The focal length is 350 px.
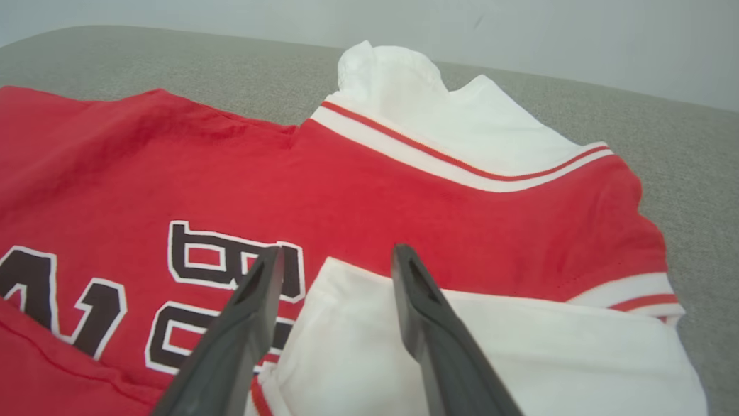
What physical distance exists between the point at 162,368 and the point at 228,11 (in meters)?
0.592

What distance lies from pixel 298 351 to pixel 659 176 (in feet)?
0.681

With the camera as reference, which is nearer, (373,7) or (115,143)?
(115,143)

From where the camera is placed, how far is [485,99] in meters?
0.233

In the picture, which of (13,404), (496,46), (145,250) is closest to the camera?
(13,404)

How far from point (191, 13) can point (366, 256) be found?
0.632 meters

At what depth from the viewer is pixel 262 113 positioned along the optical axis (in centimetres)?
21.7

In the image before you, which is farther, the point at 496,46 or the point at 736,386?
the point at 496,46

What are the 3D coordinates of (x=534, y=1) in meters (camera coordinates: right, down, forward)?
(0.178, -0.223, 0.410)

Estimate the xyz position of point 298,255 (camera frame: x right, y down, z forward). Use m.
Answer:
(-0.030, 0.020, 0.146)

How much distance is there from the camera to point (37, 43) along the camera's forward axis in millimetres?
339

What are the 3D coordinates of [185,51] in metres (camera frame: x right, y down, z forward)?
(-0.153, -0.130, 0.296)

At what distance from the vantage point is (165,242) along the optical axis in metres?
0.152

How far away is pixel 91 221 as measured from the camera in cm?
16.3

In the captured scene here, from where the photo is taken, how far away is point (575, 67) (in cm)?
42.9

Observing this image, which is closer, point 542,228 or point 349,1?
point 542,228

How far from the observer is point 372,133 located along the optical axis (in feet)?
0.629

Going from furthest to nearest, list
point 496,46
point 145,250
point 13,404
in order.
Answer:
point 496,46
point 145,250
point 13,404

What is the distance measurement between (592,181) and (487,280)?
7.0 cm

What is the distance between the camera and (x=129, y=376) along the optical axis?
113mm

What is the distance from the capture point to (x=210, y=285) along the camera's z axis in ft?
0.449

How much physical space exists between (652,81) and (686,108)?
6.75 inches

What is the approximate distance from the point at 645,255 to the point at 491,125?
106mm
